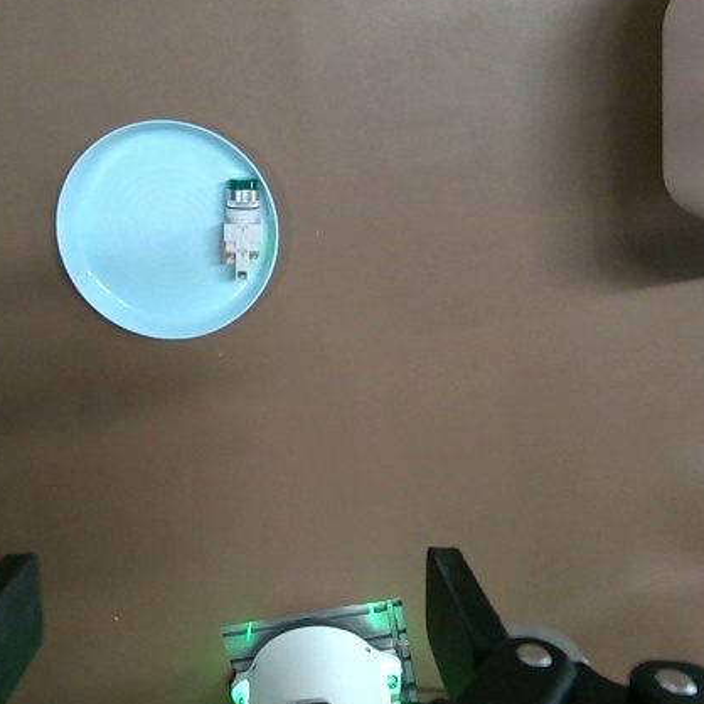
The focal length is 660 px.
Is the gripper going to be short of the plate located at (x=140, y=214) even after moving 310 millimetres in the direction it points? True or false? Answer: True
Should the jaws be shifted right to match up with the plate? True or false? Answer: False
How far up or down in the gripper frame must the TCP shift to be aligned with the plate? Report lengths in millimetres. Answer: 115 millimetres up
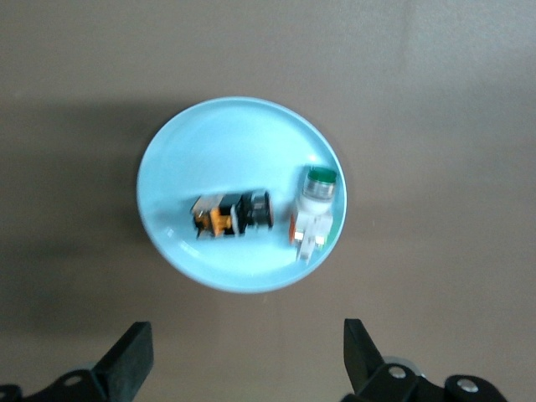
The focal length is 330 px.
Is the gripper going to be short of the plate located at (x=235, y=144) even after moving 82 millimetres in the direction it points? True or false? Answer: True
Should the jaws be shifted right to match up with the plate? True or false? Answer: False
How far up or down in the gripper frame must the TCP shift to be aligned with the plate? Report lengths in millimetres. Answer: 103 millimetres up
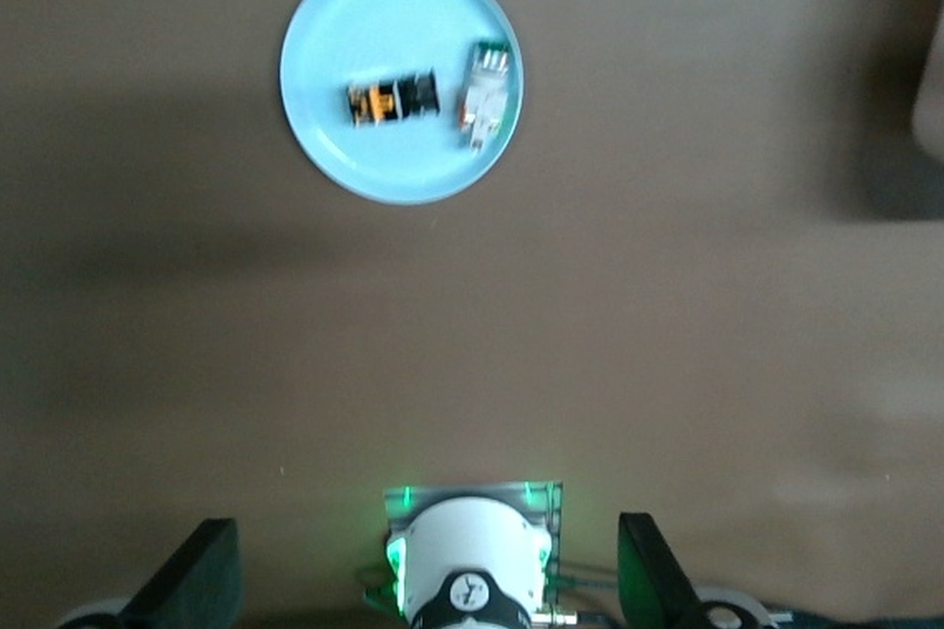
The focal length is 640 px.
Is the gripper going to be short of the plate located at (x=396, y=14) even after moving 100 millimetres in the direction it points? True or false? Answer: True
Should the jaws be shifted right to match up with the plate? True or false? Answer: False
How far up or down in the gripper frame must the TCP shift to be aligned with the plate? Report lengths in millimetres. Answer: 239 millimetres up
